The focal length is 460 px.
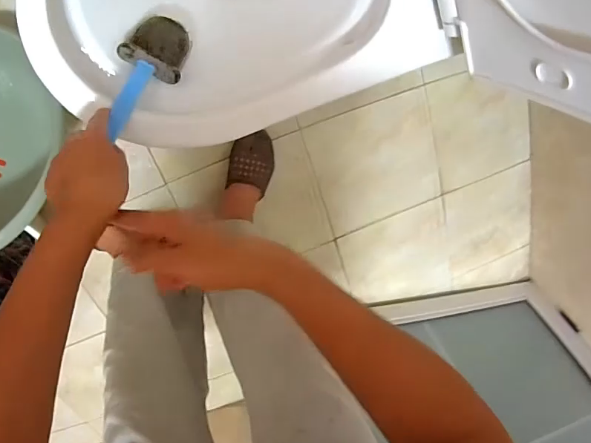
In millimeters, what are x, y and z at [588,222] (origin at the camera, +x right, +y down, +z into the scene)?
(767, -7, 1015)

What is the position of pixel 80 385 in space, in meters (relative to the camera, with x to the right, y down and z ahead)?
(-0.613, 0.471, 1.144)

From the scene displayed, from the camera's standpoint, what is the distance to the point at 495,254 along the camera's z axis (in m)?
1.274

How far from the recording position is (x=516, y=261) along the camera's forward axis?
4.395 feet

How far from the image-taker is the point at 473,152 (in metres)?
1.093

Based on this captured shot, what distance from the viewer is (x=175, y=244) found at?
1.152 feet

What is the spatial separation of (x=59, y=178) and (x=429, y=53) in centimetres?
42.2

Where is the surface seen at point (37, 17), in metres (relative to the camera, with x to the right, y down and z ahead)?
(-0.258, -0.214, 0.378)

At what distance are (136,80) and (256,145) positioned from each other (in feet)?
1.483

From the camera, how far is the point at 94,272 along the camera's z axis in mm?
984

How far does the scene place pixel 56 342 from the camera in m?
0.297

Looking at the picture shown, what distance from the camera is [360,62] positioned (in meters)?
0.491

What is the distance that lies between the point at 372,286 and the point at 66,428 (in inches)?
40.43

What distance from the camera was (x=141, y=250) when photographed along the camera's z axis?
0.358m

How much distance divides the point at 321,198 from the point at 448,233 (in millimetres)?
389

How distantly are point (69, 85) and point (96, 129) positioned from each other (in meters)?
0.083

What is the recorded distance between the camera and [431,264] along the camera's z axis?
122.5 cm
